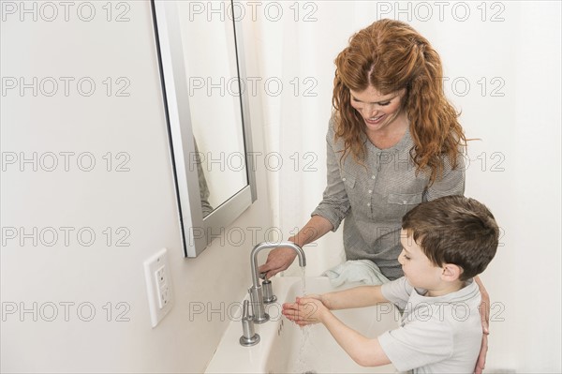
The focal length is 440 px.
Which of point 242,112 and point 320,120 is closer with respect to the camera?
point 242,112

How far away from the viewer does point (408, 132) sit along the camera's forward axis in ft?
3.59

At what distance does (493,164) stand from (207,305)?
99 cm

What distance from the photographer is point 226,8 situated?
44.6 inches

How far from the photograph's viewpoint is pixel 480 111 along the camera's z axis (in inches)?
53.5

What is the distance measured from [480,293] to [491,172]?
54 cm

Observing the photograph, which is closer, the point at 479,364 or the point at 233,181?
the point at 479,364

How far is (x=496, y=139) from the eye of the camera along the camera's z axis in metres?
1.37

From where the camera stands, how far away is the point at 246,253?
4.20 feet

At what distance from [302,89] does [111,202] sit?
957 millimetres

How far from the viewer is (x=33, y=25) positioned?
0.47 metres

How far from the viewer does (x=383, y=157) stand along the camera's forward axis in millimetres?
1130

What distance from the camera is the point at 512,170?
4.56 feet

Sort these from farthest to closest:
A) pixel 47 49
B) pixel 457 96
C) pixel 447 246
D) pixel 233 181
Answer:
1. pixel 457 96
2. pixel 233 181
3. pixel 447 246
4. pixel 47 49

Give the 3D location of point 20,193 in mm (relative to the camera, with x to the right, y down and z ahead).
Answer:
(-271, 7, 457)

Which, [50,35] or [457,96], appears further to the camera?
[457,96]

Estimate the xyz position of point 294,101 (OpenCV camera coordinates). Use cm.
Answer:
(5, -28, 146)

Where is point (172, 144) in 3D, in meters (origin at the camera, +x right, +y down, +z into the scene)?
(-0.19, -0.07, 0.78)

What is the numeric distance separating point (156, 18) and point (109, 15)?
5.1 inches

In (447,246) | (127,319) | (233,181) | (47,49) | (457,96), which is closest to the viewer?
(47,49)

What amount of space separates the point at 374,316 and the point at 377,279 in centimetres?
12

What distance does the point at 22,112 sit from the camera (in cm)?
46

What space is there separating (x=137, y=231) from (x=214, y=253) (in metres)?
0.35
